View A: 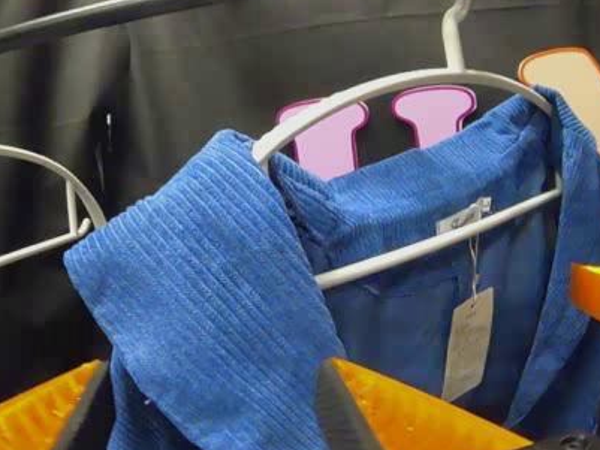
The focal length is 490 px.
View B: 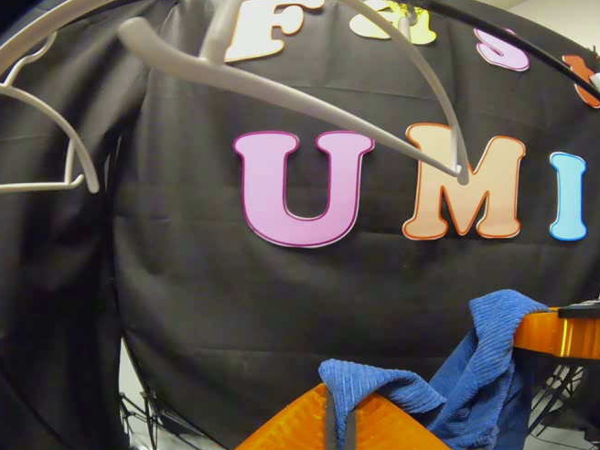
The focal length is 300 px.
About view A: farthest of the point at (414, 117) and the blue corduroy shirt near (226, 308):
point at (414, 117)
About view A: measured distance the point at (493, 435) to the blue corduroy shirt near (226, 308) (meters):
0.09
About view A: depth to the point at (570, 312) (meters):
0.29
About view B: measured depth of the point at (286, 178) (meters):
0.64
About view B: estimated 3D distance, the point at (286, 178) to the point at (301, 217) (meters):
0.10
